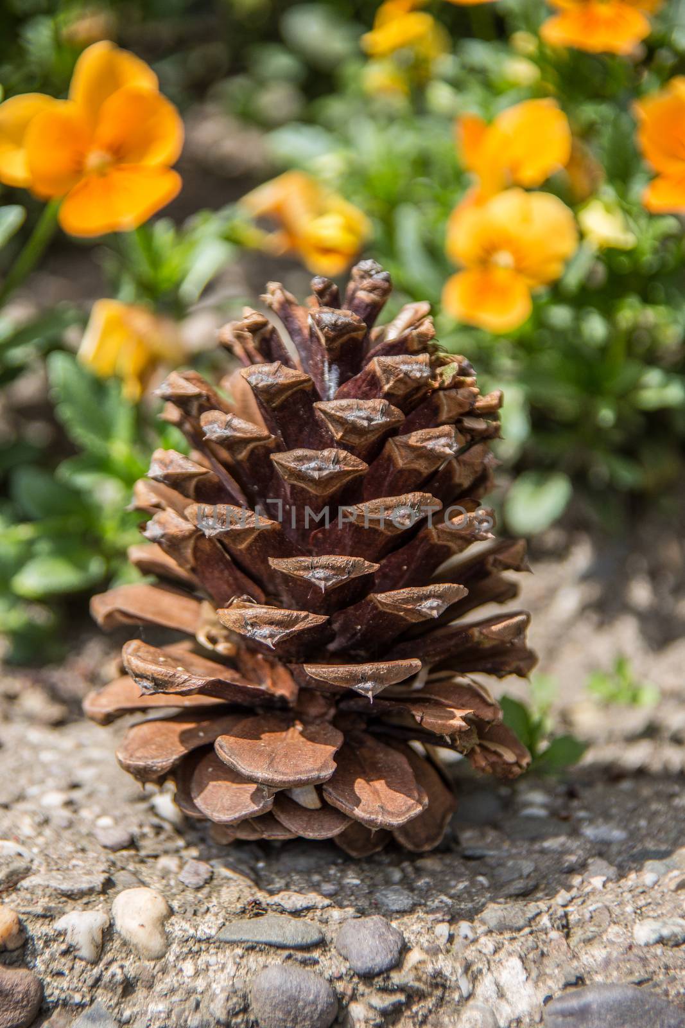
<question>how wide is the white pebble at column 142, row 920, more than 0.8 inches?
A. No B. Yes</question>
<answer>A</answer>
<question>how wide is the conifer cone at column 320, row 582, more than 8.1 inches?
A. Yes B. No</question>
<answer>B</answer>
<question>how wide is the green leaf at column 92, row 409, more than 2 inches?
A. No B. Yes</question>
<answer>A</answer>
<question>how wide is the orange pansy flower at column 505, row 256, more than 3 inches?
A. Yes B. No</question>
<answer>B</answer>
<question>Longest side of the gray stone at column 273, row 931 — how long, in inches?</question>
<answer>0.7 inches</answer>
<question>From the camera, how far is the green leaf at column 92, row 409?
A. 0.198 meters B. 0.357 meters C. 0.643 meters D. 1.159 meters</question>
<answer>B</answer>
